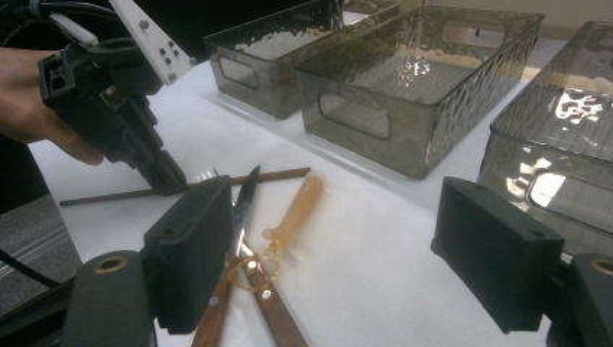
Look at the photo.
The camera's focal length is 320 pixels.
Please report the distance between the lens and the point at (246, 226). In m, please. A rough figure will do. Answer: 0.27 m.
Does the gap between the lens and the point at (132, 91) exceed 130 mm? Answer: Yes.
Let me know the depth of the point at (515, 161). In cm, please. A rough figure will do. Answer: 20 cm.
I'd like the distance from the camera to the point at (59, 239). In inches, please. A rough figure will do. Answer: 45 in.
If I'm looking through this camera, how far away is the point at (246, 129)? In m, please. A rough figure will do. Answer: 0.39 m.
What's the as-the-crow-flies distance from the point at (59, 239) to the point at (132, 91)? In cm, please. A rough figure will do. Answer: 123 cm.
